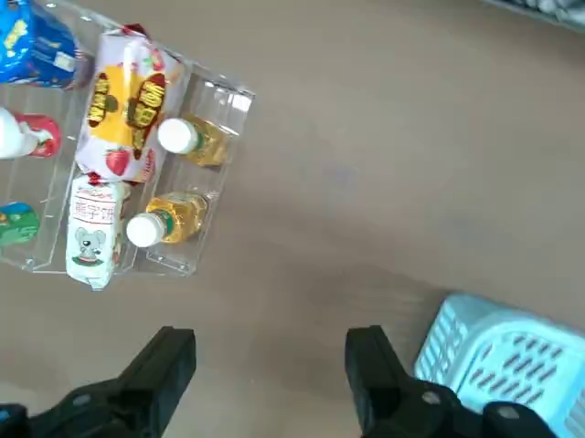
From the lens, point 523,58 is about 519 millimetres away.
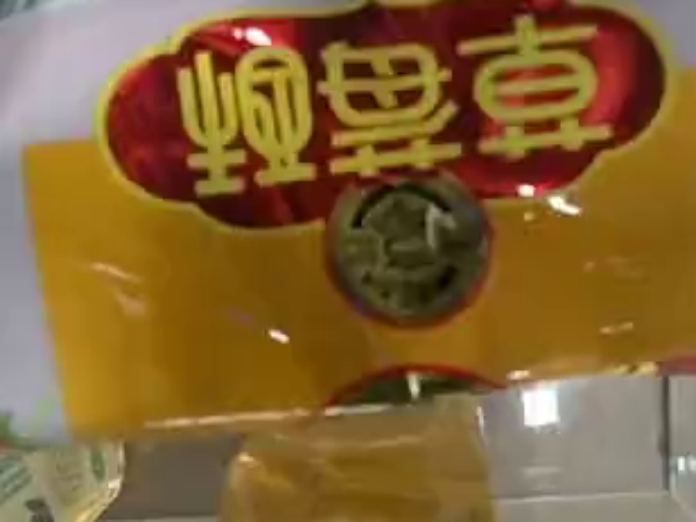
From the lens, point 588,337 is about 95 millimetres away.
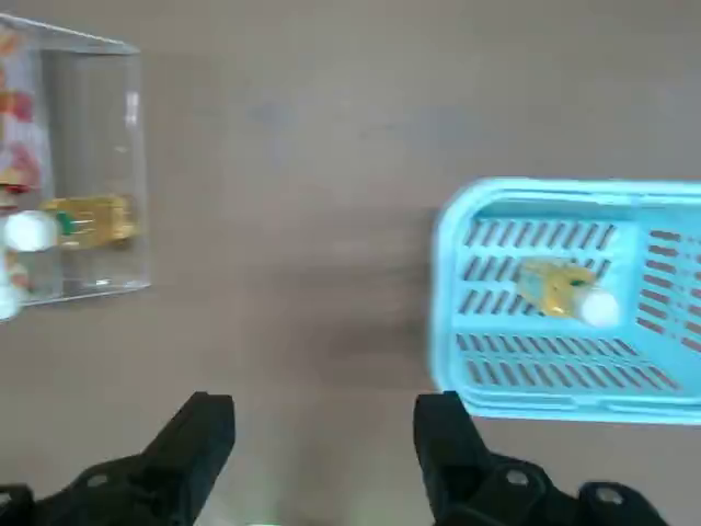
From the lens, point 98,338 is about 612 millimetres away.
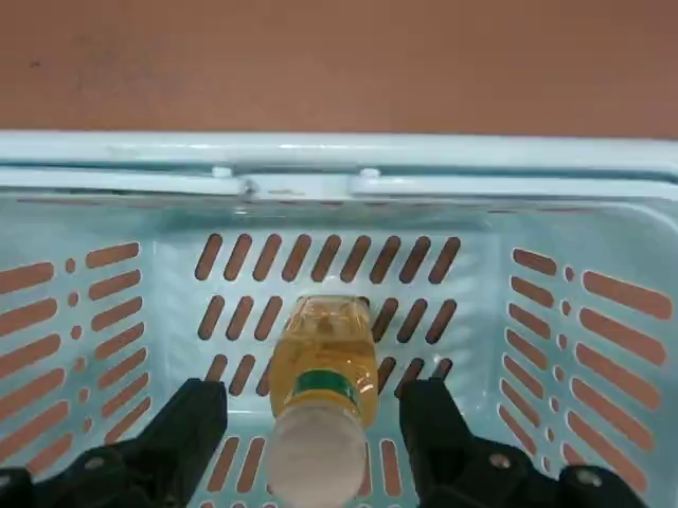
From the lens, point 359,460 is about 161 millimetres away.
